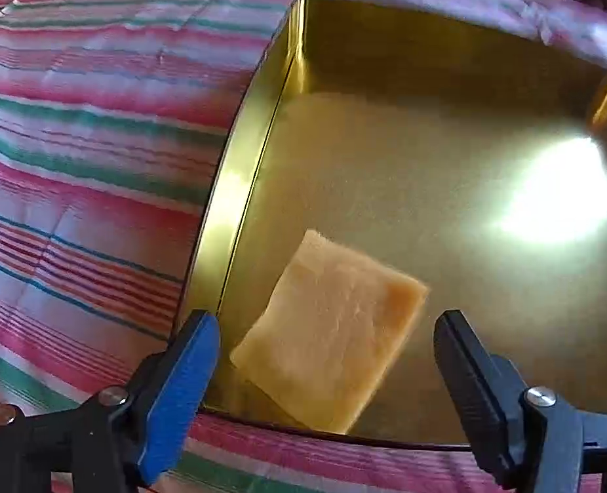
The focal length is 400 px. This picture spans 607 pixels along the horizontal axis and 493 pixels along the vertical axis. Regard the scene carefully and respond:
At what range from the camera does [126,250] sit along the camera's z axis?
20.5 cm

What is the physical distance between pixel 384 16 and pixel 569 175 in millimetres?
179

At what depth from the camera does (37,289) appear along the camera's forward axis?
18.8cm

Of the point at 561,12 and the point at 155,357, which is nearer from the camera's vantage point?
the point at 155,357

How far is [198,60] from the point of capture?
0.289 meters

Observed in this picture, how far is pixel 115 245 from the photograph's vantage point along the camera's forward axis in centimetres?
20.6

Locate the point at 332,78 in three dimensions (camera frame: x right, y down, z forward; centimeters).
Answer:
(2.0, -12.1, 27.4)

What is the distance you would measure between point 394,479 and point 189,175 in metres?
0.196

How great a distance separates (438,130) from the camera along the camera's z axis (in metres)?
0.251

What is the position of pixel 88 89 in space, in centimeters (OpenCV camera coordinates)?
(-17.5, -12.1, 27.3)

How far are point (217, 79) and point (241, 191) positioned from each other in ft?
0.405

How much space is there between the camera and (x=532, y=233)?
0.699 ft

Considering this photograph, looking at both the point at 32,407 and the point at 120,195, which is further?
the point at 120,195

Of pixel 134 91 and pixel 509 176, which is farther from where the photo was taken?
pixel 134 91

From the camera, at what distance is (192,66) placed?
28.6 cm

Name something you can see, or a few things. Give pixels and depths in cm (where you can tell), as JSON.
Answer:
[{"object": "yellow sponge", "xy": [335, 334], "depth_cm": 15.1}, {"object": "shiny gold tray", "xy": [230, 202]}, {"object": "striped tablecloth", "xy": [40, 143], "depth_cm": 24.3}]

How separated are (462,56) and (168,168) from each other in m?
0.234

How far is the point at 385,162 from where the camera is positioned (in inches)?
9.28
